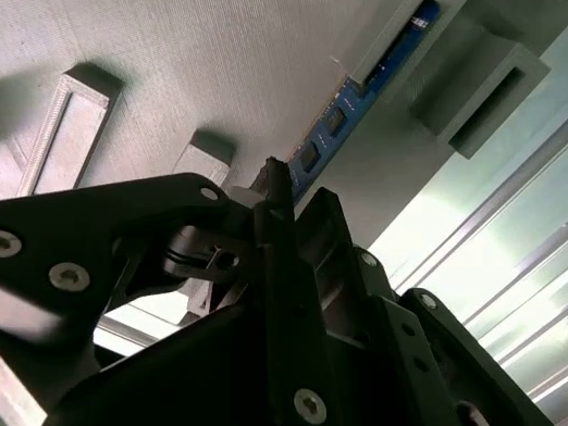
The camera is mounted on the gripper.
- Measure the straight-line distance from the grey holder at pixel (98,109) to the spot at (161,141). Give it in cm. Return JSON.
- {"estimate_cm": 2.6}
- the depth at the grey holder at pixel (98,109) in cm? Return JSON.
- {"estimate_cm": 14.7}
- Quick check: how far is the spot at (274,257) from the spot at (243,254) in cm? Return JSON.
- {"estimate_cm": 1.6}
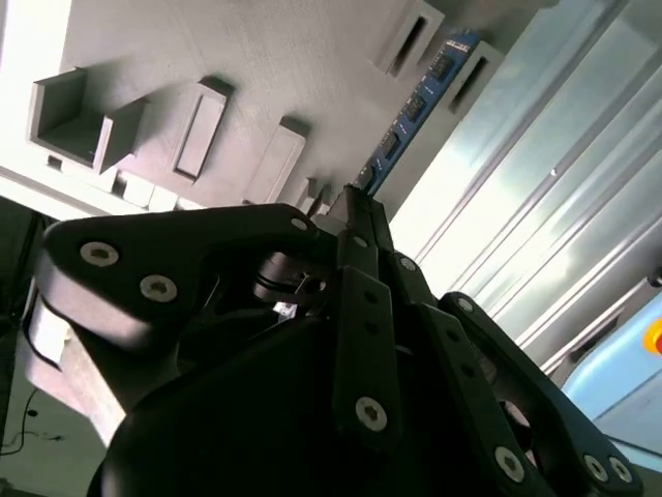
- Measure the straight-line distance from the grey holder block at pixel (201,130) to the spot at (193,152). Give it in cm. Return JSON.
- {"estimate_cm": 1.4}
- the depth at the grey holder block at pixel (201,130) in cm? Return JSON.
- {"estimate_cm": 22.6}
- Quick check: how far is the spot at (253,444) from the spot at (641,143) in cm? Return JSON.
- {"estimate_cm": 28.5}
